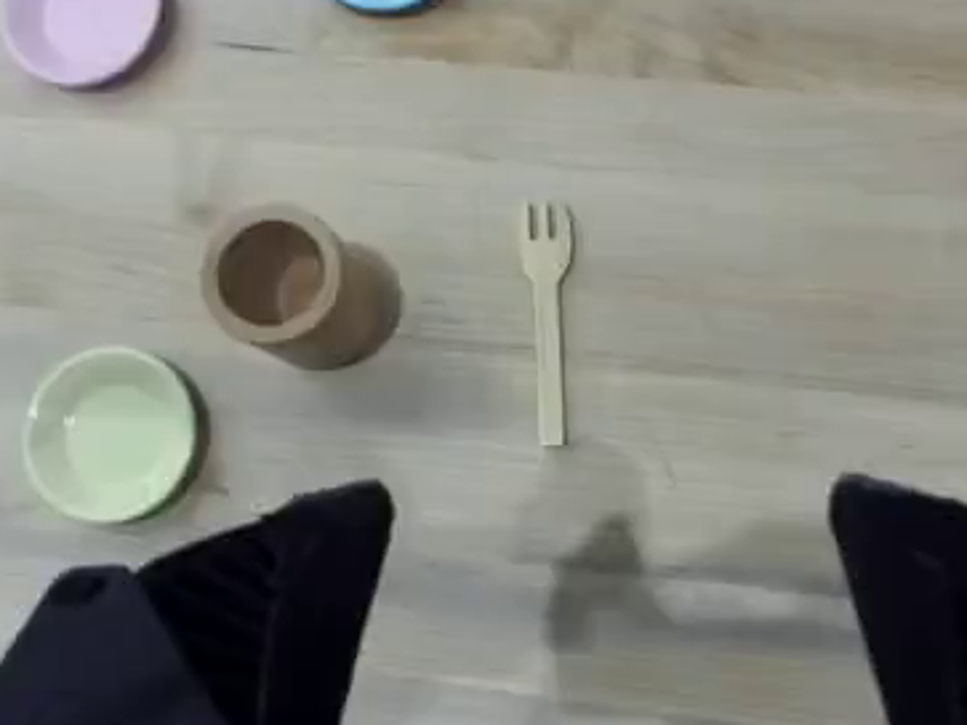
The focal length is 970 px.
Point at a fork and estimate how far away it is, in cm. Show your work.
Position in the image: (547, 219)
Endpoints: (547, 203), (547, 446)
Span in the image = 446 - 203 = 243 px
Actual span ~ 11.1 cm
Distance from the camera = focal length * actual span / span in the image = 970 * 11.1 / 243 = 44.3 cm
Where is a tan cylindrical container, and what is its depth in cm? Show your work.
Position in the image: (257, 273)
Endpoints: (212, 245), (388, 333)
Span in the image = sqrt((388 - 212)**2 + (333 - 245)**2) = 197 px
Actual span ~ 8.1 cm
Distance from the camera = focal length * actual span / span in the image = 970 * 8.1 / 197 = 39.9 cm
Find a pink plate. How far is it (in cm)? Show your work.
Position in the image: (78, 9)
Endpoints: (1, 26), (158, 26)
Span in the image = 158 - 1 = 157 px
Actual span ~ 7.7 cm
Distance from the camera = focal length * actual span / span in the image = 970 * 7.7 / 157 = 47.6 cm
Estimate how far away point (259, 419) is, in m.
0.441
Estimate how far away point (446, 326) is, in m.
0.440
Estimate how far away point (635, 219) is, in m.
0.440
